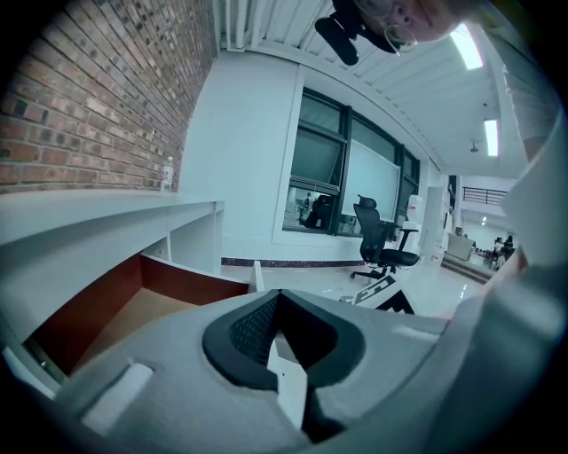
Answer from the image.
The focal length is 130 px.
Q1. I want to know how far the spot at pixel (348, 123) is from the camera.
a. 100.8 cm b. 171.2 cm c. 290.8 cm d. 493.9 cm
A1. b.

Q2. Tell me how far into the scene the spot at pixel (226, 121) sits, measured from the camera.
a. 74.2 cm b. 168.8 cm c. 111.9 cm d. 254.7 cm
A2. c.

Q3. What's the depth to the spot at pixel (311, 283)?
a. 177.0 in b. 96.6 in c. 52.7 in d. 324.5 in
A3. c.

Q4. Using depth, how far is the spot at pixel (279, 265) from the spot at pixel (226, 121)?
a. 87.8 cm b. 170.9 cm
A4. b.

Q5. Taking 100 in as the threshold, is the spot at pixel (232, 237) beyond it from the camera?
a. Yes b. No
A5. b.

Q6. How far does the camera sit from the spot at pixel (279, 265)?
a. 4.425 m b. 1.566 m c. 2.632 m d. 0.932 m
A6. b.

